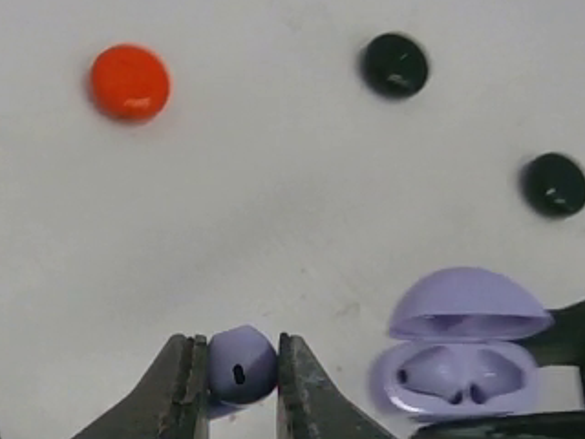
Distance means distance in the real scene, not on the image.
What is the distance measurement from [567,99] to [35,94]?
0.403 metres

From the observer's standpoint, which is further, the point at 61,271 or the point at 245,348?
the point at 61,271

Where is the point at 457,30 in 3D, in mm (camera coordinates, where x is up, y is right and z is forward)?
(145, 126, 570)

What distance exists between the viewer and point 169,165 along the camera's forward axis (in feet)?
1.436

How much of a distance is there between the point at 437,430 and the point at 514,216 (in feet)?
1.078

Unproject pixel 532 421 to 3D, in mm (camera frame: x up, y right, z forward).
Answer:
(-60, 71, 214)

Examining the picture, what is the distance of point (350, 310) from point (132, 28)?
22.8 cm

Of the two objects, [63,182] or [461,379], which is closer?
[461,379]

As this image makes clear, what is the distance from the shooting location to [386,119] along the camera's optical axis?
511 millimetres

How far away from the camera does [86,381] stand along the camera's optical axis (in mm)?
371

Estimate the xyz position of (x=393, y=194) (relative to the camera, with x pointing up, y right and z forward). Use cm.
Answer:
(1.6, 6.7, 48.9)

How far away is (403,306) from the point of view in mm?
199

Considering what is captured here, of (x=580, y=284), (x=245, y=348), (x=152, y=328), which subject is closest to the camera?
(x=245, y=348)

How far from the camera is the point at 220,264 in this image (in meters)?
0.425

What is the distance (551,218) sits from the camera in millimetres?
531

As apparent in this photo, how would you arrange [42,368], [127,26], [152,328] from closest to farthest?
[42,368], [152,328], [127,26]

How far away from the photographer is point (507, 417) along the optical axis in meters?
0.215

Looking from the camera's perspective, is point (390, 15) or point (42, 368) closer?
point (42, 368)

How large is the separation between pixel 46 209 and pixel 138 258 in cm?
5.9

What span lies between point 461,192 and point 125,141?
9.22 inches

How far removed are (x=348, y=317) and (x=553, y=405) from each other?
0.149m

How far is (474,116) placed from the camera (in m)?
0.542

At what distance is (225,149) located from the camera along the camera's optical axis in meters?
0.456
